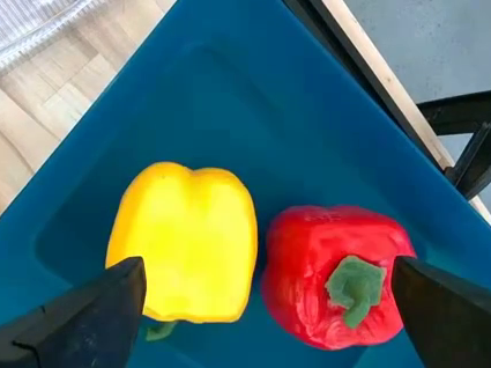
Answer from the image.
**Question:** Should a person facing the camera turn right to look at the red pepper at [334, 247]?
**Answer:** No.

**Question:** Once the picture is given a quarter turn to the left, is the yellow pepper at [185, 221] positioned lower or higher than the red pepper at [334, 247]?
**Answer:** Lower.

